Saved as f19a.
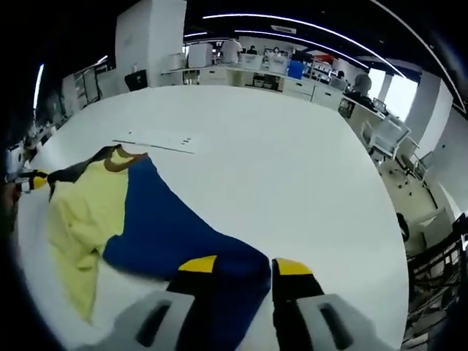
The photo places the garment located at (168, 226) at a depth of 17.4 cm.
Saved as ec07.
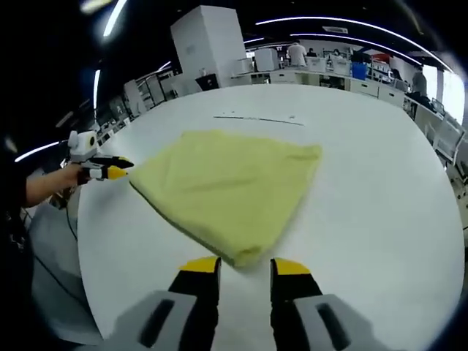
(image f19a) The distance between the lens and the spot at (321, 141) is 36.0 cm.
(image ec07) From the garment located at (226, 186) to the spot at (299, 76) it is 241.8 cm.
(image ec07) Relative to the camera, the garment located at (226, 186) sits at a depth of 21.7 cm.
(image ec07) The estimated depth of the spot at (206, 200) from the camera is 20.8 cm.
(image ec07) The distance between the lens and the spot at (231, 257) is 14.4 cm.
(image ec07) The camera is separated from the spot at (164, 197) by 23.1 cm.
